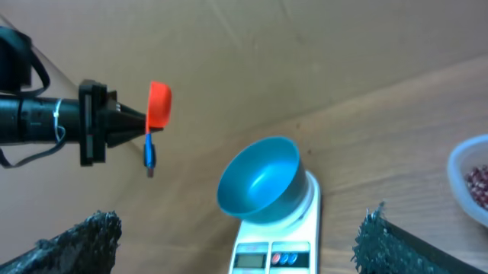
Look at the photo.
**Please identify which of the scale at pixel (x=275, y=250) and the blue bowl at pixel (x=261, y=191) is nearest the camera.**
The scale

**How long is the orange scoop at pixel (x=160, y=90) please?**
6.0 centimetres

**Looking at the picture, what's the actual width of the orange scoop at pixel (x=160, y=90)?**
2.9 centimetres

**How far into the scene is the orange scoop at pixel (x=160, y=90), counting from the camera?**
32.4 centimetres

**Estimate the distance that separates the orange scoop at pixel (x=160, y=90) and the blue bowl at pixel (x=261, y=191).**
27.1 centimetres

